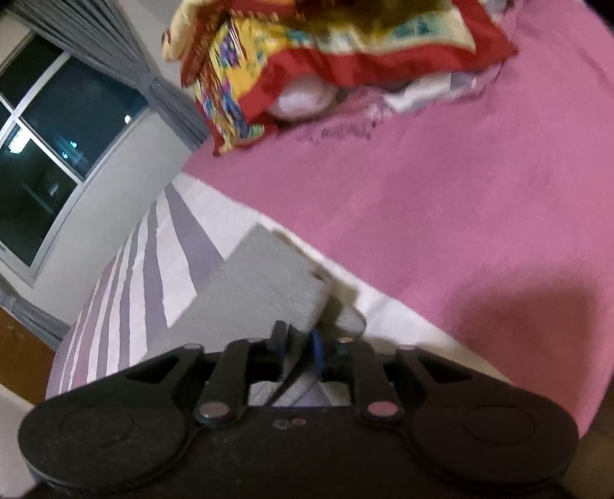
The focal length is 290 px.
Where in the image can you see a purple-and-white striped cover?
[153,261]

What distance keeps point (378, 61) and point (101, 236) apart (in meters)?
2.029

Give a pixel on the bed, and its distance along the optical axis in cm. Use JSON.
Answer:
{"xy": [441, 214], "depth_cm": 15.7}

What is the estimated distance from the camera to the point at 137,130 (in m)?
1.576

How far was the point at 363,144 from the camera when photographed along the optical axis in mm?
270

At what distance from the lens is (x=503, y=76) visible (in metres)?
0.178

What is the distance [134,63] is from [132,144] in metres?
0.591

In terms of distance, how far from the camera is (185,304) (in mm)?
293

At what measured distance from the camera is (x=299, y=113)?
0.384 metres

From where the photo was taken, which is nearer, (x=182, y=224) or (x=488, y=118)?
(x=488, y=118)

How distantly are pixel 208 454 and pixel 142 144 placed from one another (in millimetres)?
2095

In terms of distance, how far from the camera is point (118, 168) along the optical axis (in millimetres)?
1586

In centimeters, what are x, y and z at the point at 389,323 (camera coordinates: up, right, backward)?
(-3.1, 4.3, -13.5)

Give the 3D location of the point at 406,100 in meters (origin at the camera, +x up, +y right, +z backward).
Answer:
(0.182, 0.118, -0.270)

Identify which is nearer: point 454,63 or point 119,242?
point 454,63

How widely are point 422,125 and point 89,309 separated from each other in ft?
3.763

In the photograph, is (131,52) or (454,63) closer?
(454,63)

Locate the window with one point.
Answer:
[50,153]

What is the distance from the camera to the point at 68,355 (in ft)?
2.511

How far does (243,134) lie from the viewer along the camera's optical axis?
0.581 m
